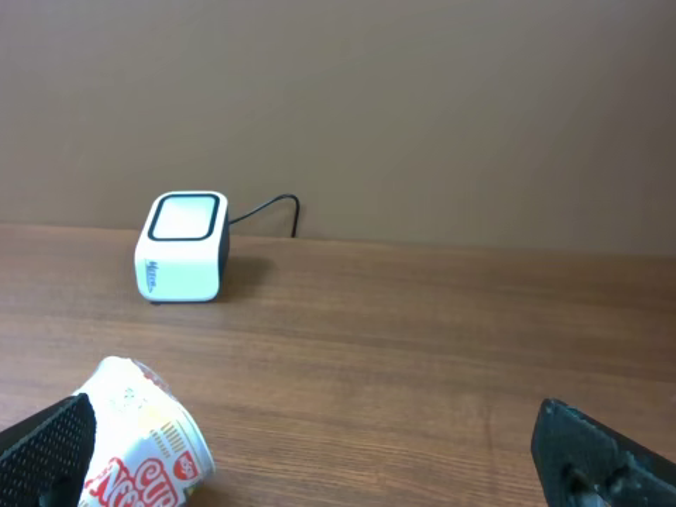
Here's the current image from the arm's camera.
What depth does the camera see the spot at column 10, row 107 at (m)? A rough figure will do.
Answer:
That's 0.61 meters.
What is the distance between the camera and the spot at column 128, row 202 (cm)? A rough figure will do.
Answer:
It's about 65 centimeters away.
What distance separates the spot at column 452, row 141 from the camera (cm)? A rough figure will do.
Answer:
Its depth is about 57 centimeters.
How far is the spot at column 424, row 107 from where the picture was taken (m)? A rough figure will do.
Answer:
The spot at column 424, row 107 sits about 0.55 meters away.
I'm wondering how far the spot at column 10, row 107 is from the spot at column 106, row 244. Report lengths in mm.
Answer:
roughly 233 millimeters
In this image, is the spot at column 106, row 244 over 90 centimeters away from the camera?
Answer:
No.
